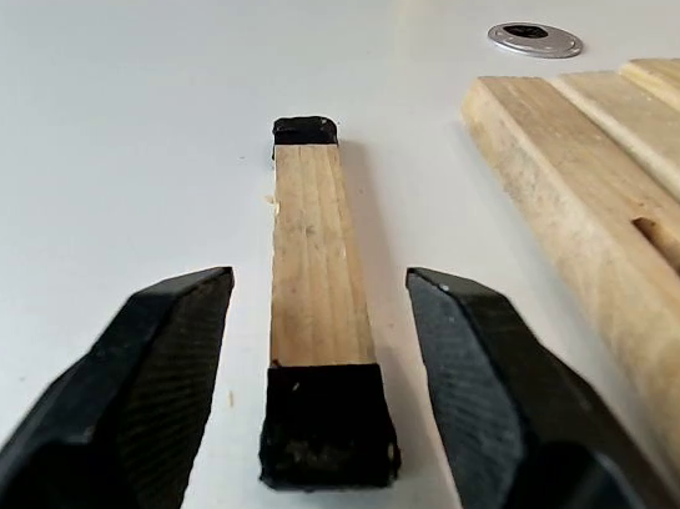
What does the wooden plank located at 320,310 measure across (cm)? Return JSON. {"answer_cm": 2.6}
